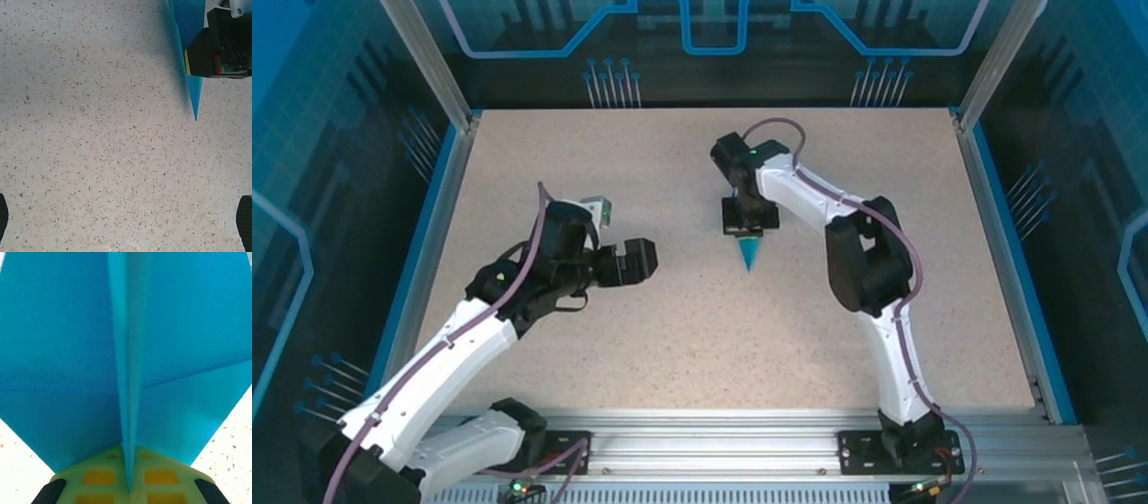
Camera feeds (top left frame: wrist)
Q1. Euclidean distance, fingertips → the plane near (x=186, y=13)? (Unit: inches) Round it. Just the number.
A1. 13

